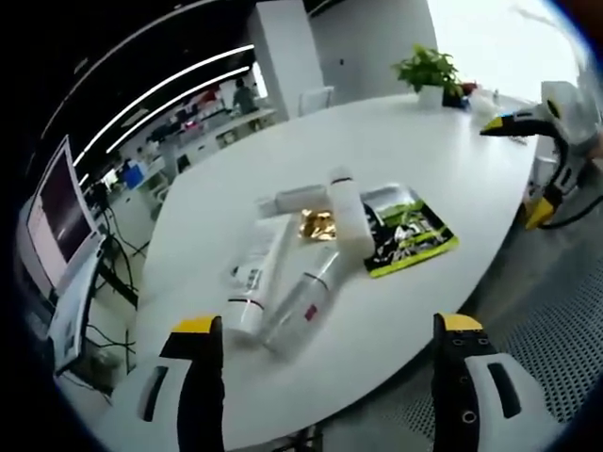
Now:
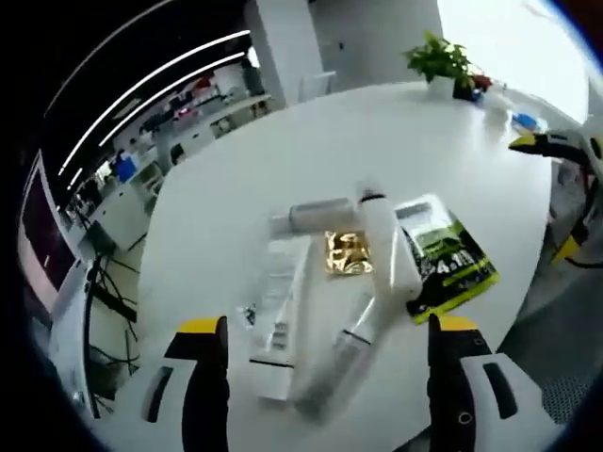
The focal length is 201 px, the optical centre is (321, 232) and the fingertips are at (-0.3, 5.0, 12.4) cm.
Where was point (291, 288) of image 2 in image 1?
[270, 248]
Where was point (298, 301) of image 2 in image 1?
[274, 261]
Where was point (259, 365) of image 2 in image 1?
[235, 303]
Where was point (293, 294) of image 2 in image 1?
[271, 253]
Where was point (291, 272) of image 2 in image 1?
[271, 237]
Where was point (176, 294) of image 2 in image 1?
[177, 269]
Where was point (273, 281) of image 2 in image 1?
[256, 242]
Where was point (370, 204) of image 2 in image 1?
[338, 185]
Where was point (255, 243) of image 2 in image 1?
[247, 223]
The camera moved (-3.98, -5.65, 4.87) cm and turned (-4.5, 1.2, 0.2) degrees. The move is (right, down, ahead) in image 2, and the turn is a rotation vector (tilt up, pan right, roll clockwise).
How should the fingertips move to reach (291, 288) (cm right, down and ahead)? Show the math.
Match in image 1: (270, 248)
Lens distortion: small
Without the rotation = (270, 248) rotated by (4.5, -1.2, -0.2) degrees = (266, 232)
Disparity in y = 232 - 288 = -56 px
Pixels from centre = 232 - 232 = 0 px
Depth = (focal length · move down - pixels from centre · move ahead) / disparity = (201 · (-5.65) - 0 · 4.87) / (-56) = (-1135.65 - 0) / (-56) = -1135.65 / (-56) = 20.3 cm
Right of the camera ≈ -3.1 cm
Down from the camera ≈ 5.9 cm
From the fingertips = (right, down, depth) - fingertips = (-3.1, 5.9, 20.3) - (-0.3, 5.0, 12.4) = (-2.8, 0.9, 7.9) cm
Between the fingers? no
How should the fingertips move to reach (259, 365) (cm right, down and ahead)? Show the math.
Match in image 1: (235, 303)
Lens distortion: too large to triangulate
Depth ≈ 14.0 cm
Right of the camera ≈ -5.4 cm
Down from the camera ≈ 11.7 cm
From the fingertips = (right, down, depth) - fingertips = (-5.4, 11.7, 14.0) - (-0.3, 5.0, 12.4) = (-5.1, 6.7, 1.6) cm
Between the fingers? no
